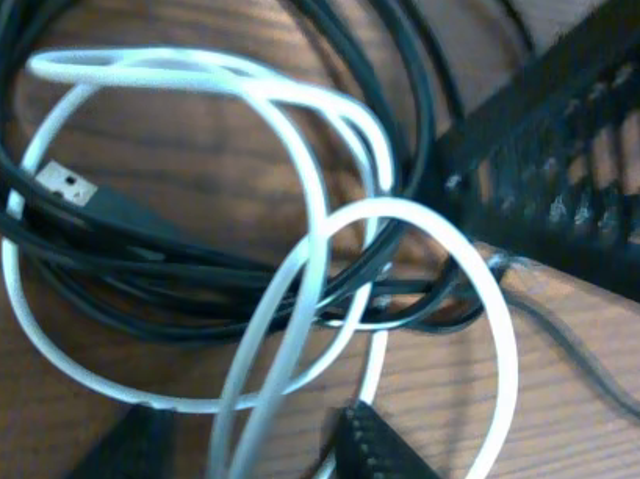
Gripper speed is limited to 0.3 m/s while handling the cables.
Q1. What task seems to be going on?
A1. Handling or untangling cables

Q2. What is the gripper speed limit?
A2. 0.3 m/s

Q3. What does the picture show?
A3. A loop of white cable and a bundle of black cables with a USB plug lie on a wooden surface, beside a black slotted object.

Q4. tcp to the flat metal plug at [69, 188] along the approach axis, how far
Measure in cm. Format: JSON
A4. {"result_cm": 4.2}

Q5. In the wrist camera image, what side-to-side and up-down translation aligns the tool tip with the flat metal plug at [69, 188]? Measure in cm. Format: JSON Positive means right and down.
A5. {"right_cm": -4.2, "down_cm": -3.3}

